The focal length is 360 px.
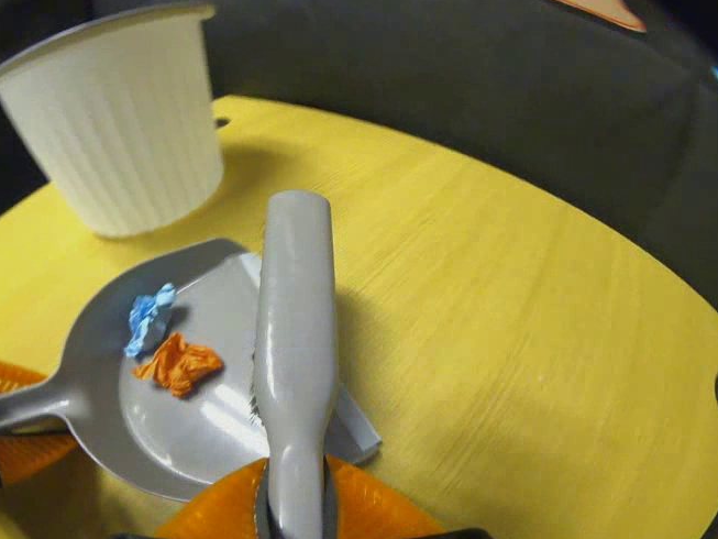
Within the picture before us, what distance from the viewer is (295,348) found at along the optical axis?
0.127m

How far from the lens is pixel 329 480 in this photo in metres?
0.103

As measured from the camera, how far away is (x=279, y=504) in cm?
8.9

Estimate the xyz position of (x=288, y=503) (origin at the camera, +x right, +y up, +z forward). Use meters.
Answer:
(-0.020, -0.085, 0.090)

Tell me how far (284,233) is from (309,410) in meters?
0.088

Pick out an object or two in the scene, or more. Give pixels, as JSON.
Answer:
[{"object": "pan", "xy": [185, 436]}, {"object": "bin", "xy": [119, 139]}]

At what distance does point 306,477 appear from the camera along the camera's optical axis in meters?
0.097

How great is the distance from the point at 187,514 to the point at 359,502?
0.183ft

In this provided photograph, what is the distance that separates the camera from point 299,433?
0.107 meters

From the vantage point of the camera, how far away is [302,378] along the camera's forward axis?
4.73 inches

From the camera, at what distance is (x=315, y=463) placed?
10.3 cm

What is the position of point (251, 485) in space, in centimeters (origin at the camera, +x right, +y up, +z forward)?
(-3.5, -8.5, 9.8)

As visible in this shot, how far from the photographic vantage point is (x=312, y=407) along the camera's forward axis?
0.115 meters

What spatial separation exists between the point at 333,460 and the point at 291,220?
12.0 cm
